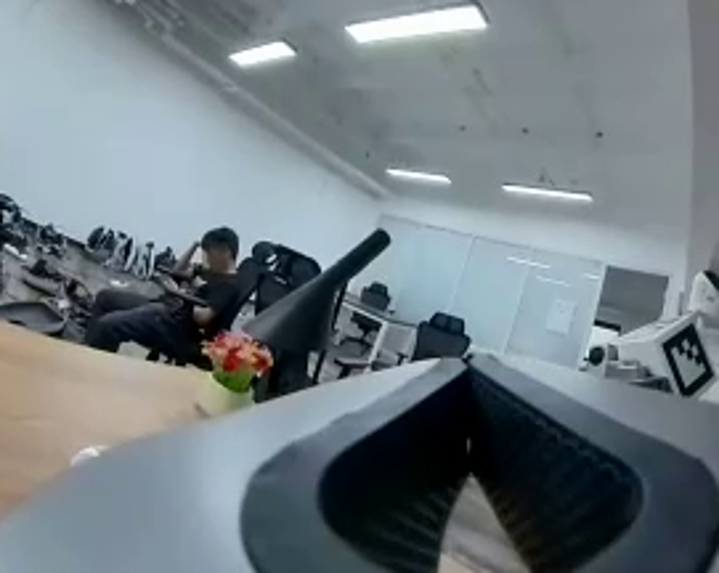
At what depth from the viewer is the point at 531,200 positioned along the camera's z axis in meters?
5.740

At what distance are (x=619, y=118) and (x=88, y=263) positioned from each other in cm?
636.3

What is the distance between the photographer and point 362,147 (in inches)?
264.09

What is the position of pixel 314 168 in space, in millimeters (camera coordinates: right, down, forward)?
(-814, -1961, 6752)

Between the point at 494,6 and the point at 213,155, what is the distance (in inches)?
170.98

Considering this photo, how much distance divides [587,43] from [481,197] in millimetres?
3639

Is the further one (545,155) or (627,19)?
(545,155)

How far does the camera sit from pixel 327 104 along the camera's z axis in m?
6.029

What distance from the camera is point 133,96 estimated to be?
463.2cm

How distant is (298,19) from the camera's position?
4.281 metres

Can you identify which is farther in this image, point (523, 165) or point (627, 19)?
point (523, 165)

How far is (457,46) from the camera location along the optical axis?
3.553 metres

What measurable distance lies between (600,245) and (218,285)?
4.944m

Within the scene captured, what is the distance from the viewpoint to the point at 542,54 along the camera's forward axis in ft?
10.137

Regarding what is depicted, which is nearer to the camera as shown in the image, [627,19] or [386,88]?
[627,19]

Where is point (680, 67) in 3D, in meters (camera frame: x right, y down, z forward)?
(2.729, -1.744, 2.362)

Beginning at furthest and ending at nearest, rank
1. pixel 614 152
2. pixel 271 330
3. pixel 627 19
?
1. pixel 614 152
2. pixel 627 19
3. pixel 271 330

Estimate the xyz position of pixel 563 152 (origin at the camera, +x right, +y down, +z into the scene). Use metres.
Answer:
(2.864, -1.797, 4.946)

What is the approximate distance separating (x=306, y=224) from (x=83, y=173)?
11.325ft

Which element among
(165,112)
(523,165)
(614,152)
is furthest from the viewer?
(523,165)

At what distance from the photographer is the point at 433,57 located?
3951mm

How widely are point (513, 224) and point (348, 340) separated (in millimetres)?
3127

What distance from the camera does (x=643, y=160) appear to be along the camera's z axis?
435.8 cm
